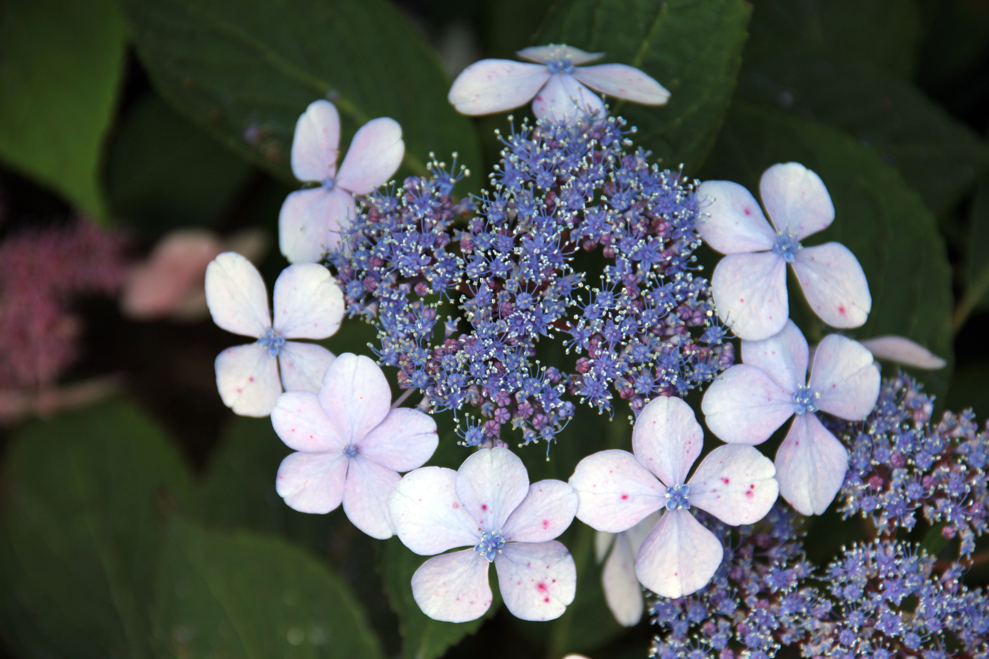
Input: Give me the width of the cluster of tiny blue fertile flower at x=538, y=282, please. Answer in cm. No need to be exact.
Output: Around 6 centimetres across.
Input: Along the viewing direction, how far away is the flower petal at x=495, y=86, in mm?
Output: It's about 191 millimetres away.
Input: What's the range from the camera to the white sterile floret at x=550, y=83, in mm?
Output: Its depth is about 192 millimetres.
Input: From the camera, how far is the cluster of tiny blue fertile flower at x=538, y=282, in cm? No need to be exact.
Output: 17 centimetres or so.
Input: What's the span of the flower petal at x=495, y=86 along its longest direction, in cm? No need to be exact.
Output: About 2 centimetres.
